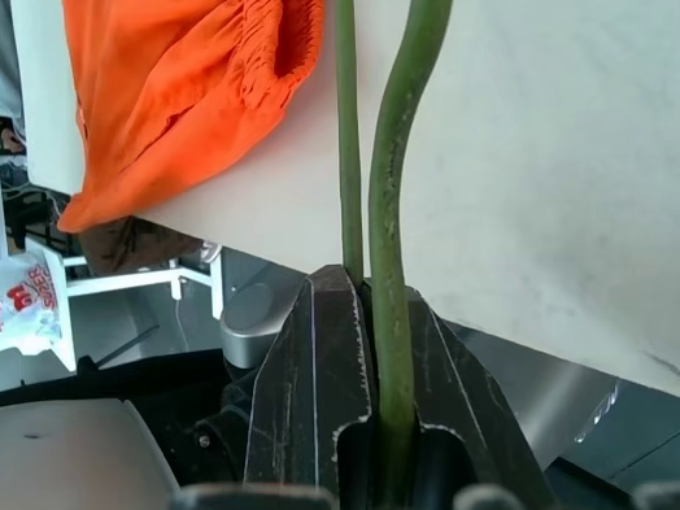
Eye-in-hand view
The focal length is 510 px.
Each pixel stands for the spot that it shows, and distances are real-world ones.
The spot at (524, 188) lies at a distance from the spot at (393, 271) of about 0.07 m.
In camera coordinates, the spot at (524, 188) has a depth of 0.13 m.
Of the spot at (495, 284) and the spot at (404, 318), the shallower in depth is the spot at (404, 318).
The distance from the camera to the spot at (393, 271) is 0.07 m.
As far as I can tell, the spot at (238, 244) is 0.23 m from the camera.
